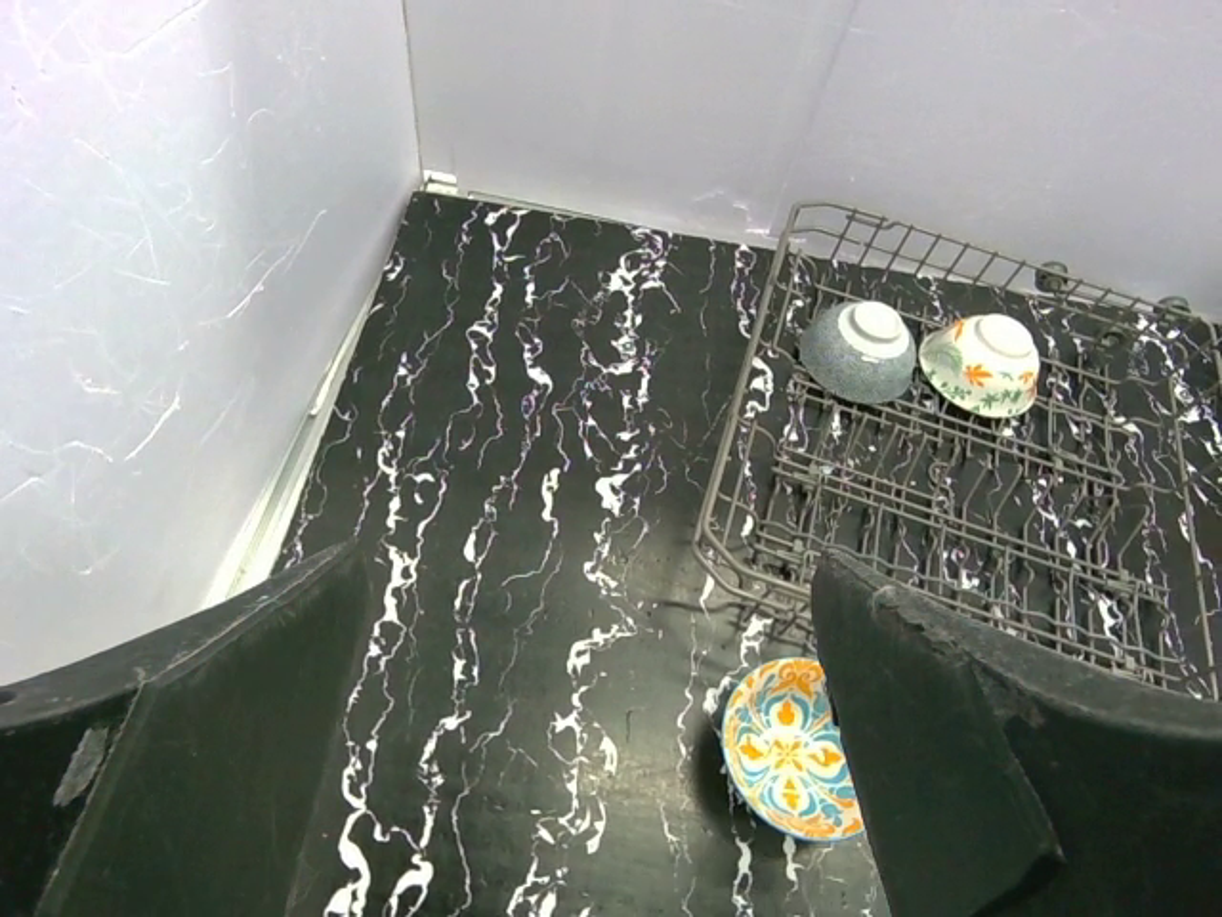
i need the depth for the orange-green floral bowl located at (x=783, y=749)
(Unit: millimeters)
544 millimeters.
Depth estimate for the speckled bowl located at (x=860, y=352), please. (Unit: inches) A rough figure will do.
28 inches.
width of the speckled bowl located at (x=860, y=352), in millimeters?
108 millimeters.
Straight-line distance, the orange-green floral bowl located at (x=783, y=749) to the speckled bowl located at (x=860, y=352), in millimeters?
369 millimeters.
